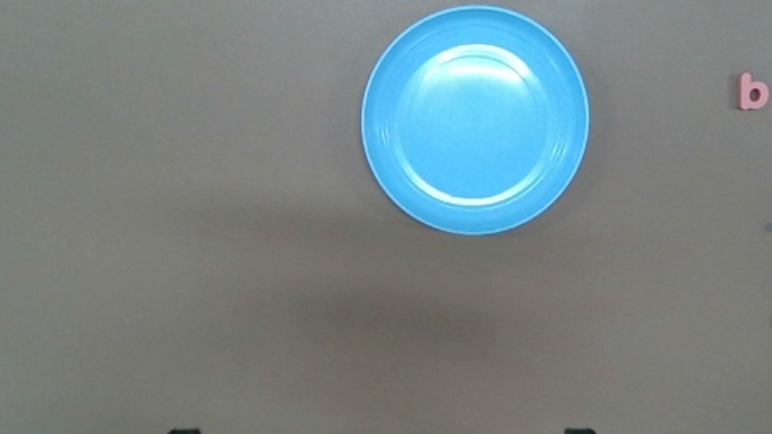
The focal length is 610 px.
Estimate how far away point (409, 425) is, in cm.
60.3
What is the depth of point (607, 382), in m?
0.598
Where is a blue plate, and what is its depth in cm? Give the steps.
Position in the image: (475, 108)
Edge pixels: (475, 7), (475, 234)
Apparent size = 234 - 7 = 227 px
Actual size: about 19.7 cm
Depth = focal length * actual size / apparent size = 610 * 19.7 / 227 = 52.9 cm
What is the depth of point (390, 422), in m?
0.603
